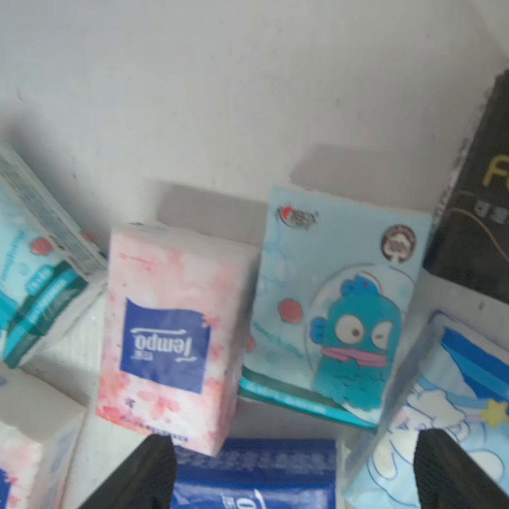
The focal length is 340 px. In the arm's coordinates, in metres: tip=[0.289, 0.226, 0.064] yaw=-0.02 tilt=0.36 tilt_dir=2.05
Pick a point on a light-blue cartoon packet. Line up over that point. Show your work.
Light-blue cartoon packet: pixel (3, 252)
Spot straight below the gripper: (291, 399)
Offset right in the image ~ -0.103 m
Offset up in the image ~ 0.044 m
Image right, in the arm's axes = (cos(yaw), sin(yaw)) = (cos(-0.02), sin(-0.02)) = (1.000, -0.020)
Image up, in the arm's axes = (-sin(yaw), cos(yaw)) = (0.020, 1.000)
Move = offset right * image right + offset up * image up = -0.103 * (1.000, -0.020) + 0.044 * (0.020, 1.000) = (-0.102, 0.046) m
New position = tip + move = (0.289, 0.226) + (-0.102, 0.046) = (0.187, 0.272) m
Distance to move = sqrt((-0.102)**2 + 0.046**2) = 0.112 m
Lined up already (within 0.02 m)? 0.112 >= 0.02, so no
